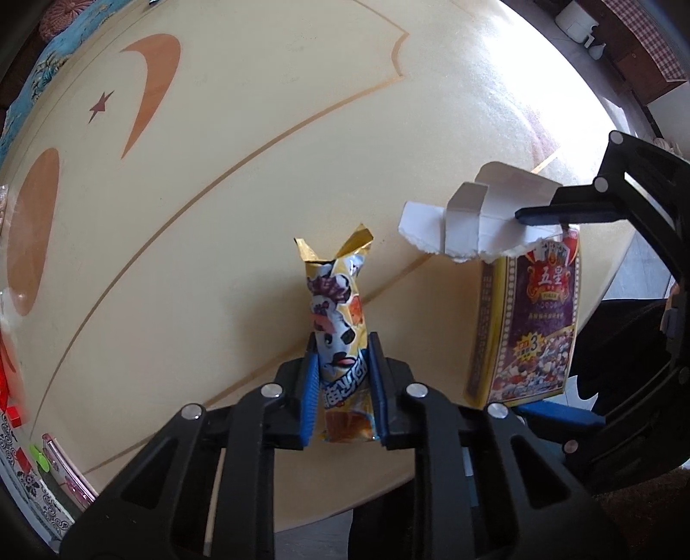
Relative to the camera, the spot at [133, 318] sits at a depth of 127 mm.
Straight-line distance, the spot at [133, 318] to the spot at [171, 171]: 96 mm.
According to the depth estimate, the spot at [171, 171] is 129 mm from the camera.
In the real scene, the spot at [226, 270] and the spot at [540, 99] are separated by 267 mm, point to point.
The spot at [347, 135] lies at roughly 132 mm from the camera.
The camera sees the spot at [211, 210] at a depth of 130 mm.
